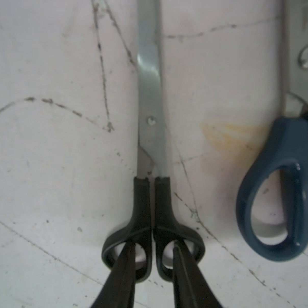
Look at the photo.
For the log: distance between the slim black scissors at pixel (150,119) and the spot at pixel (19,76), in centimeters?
roughly 5.3 centimeters

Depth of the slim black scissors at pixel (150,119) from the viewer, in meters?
roughly 0.071 meters

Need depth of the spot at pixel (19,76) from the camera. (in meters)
roughly 0.065 meters

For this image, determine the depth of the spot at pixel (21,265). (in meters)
roughly 0.095 meters

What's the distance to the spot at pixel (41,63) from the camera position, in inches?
roughly 2.5 inches

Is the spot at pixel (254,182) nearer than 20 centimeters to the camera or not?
yep

